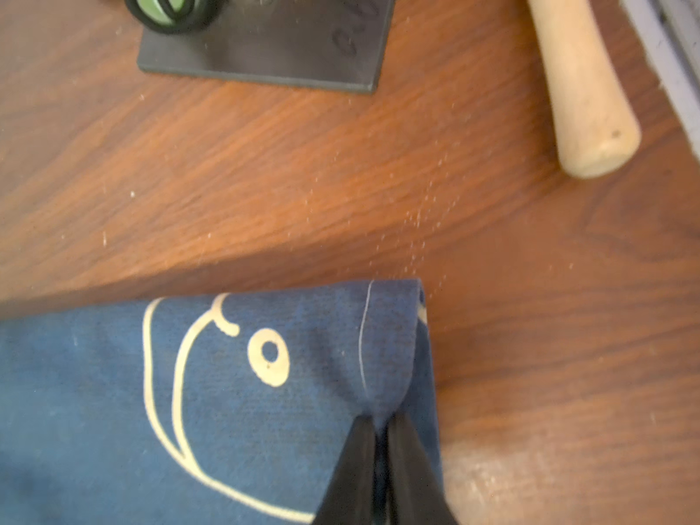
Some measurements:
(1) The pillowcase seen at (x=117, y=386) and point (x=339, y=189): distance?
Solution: 136 mm
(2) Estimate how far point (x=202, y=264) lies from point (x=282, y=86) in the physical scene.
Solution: 96 mm
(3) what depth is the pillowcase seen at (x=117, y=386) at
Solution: 142 mm
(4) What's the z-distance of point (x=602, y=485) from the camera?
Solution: 106 mm
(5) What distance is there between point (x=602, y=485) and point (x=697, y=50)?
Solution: 160 mm
